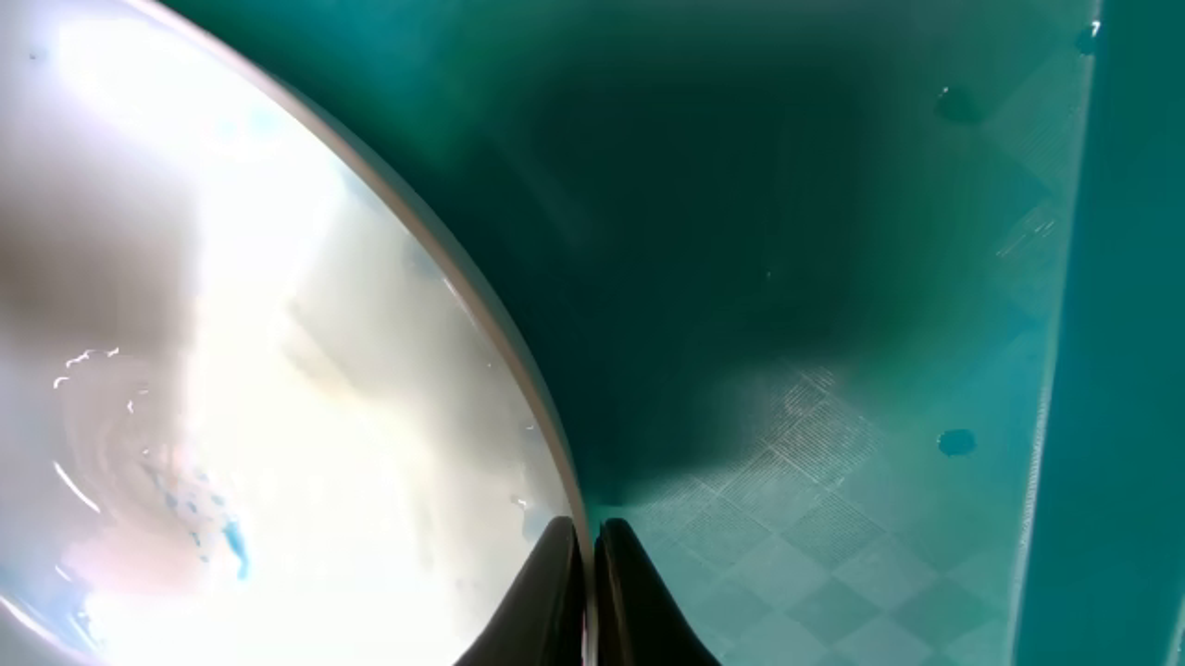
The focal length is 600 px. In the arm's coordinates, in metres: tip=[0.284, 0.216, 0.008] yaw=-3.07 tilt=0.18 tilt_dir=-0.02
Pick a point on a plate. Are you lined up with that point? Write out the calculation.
Plate: pixel (241, 370)
Spot straight below the gripper: (598, 503)
Offset right in the picture: about -0.065 m
Offset up in the picture: about 0.021 m
Picture right, in the arm's axes = (cos(yaw), sin(yaw)) = (cos(-3.07), sin(-3.07)) = (-0.997, -0.072)
Picture up, in the arm's axes = (-sin(yaw), cos(yaw)) = (0.072, -0.997)
Move = offset right * picture right + offset up * picture up = -0.065 * (-0.997, -0.072) + 0.021 * (0.072, -0.997) = (0.066, -0.016) m
New position = tip + move = (0.284, 0.216) + (0.066, -0.016) = (0.350, 0.200) m
Distance to move = sqrt(0.066^2 + (-0.016)^2) = 0.068 m
Lined up (within 0.02 m)? 0.068 >= 0.02, so no
